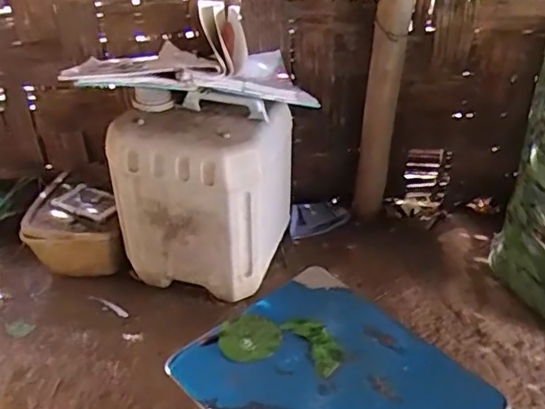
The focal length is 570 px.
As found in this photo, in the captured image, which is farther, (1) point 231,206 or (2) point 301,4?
(2) point 301,4

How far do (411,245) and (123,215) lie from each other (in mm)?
602

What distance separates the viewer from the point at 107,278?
1.140m

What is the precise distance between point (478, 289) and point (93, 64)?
845mm

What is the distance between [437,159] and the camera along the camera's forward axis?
4.110ft

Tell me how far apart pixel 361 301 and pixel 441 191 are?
27.25 inches

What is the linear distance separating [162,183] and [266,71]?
31.1cm

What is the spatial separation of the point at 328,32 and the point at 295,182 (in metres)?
0.343

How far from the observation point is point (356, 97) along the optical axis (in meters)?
1.161

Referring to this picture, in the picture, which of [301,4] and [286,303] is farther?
[301,4]

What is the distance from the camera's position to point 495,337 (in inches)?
40.15

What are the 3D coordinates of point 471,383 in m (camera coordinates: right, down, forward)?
(0.215, 0.193, 0.604)

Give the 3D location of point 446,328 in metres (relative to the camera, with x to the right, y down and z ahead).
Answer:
(0.322, 0.230, 1.036)

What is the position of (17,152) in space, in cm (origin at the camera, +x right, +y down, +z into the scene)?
(-54.5, -11.4, 130.2)

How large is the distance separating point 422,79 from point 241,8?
1.268 ft

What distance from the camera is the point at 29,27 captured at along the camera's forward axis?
1.139 m

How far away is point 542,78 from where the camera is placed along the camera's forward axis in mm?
965

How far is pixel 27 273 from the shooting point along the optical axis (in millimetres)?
1163

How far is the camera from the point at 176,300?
1106 mm

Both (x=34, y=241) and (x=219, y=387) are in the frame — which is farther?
(x=34, y=241)

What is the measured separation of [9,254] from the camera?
1.209 metres

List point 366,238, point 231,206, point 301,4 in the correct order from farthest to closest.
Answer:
point 366,238
point 301,4
point 231,206

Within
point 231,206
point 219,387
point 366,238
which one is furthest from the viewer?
point 366,238
